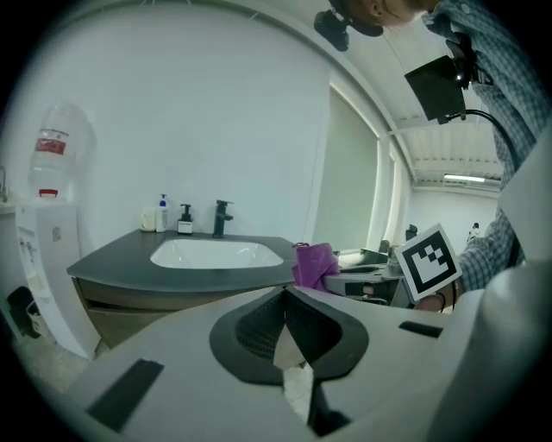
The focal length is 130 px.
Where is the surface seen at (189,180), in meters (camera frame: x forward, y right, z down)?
(0.594, -0.474, -0.211)

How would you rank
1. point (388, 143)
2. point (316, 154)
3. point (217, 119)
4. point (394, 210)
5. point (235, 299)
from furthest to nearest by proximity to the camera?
point (394, 210) > point (388, 143) > point (316, 154) > point (217, 119) > point (235, 299)

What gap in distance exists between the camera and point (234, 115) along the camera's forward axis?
642 millimetres

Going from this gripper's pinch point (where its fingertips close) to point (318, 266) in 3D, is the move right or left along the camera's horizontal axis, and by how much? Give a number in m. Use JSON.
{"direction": "right", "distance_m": 0.060}

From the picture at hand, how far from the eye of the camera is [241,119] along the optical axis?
66.7 centimetres

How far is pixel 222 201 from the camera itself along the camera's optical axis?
0.613 m

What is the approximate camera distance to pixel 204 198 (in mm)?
651

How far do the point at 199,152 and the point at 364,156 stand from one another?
6.717 ft

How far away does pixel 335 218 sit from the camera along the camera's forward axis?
139.7cm

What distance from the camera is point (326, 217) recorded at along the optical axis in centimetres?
131.0

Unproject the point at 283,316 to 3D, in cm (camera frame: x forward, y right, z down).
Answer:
(9.5, 0.4, 8.0)

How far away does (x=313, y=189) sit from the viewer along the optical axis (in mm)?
1046

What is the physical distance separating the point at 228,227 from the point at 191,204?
0.823ft

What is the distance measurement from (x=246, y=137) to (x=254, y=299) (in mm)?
862

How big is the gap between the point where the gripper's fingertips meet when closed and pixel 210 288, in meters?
0.249

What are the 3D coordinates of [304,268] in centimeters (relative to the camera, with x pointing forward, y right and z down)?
(21.2, 4.4, 8.1)

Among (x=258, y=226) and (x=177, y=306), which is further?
(x=258, y=226)

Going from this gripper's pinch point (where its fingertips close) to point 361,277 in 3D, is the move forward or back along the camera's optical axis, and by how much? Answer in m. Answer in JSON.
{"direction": "forward", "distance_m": 0.056}

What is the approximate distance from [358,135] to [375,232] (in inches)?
65.05

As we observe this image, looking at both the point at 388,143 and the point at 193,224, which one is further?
the point at 388,143

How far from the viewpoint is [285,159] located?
870mm

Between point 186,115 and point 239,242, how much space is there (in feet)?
2.519

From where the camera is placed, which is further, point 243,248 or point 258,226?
point 258,226

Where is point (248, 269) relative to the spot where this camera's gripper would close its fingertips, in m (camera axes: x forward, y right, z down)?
(0.275, -0.102, 0.100)

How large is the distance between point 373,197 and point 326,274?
7.462ft

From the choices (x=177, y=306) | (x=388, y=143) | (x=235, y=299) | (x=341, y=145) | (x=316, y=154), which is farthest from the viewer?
(x=388, y=143)

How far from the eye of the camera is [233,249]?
0.589 metres
